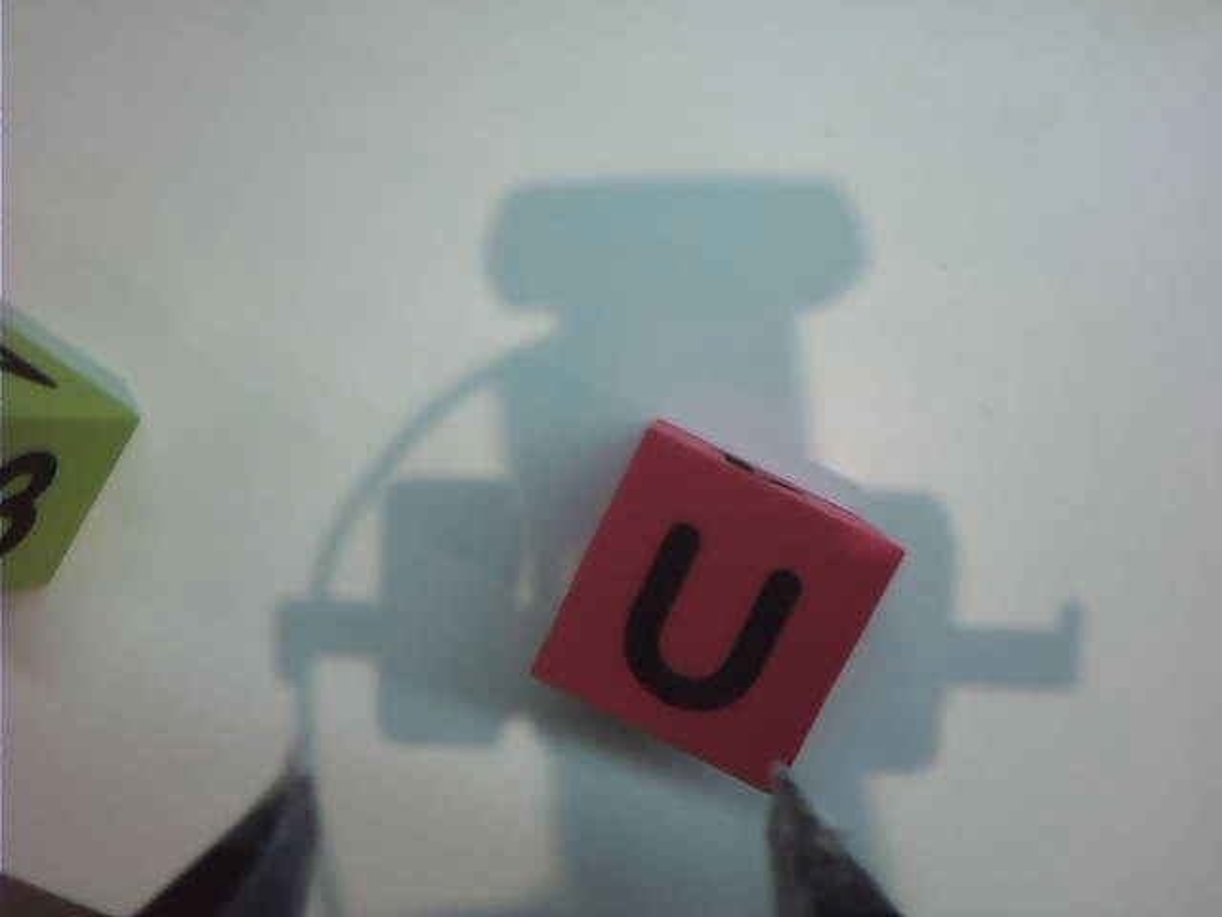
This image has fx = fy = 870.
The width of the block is 5 centimeters.
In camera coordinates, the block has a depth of 16 centimeters.
